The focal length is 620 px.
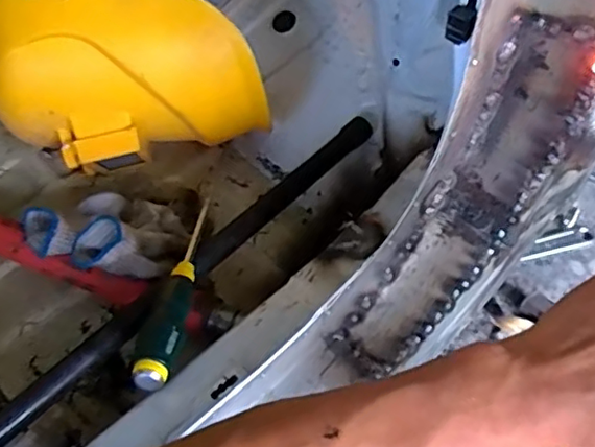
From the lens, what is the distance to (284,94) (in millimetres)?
783

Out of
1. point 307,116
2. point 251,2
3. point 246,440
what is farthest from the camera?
point 251,2

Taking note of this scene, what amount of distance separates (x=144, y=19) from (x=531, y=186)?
1.251 ft

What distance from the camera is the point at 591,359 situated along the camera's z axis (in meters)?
0.29

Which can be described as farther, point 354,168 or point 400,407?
point 354,168

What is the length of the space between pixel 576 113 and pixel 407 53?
318 mm

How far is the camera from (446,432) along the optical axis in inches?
11.29

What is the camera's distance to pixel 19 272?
2.261ft

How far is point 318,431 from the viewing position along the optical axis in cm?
28.2

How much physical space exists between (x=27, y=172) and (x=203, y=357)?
389mm

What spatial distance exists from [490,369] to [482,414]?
0.02m

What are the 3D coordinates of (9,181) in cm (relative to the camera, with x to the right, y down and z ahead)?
(-34.9, -5.1, 75.8)

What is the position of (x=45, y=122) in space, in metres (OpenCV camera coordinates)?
(-0.256, -0.102, 0.632)

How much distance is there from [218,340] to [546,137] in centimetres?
29.9

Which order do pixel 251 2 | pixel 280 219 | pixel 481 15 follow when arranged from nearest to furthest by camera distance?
pixel 481 15
pixel 280 219
pixel 251 2

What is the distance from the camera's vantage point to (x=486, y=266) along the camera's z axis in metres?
0.51

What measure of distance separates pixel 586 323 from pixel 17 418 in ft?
1.40

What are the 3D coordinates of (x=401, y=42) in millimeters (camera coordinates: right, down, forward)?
(118, -206, 711)

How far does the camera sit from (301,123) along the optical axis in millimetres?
765

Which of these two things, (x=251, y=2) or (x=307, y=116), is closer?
(x=307, y=116)

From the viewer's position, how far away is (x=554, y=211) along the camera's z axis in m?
0.56

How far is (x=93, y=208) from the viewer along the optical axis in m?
0.67

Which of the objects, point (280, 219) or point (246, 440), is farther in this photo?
point (280, 219)
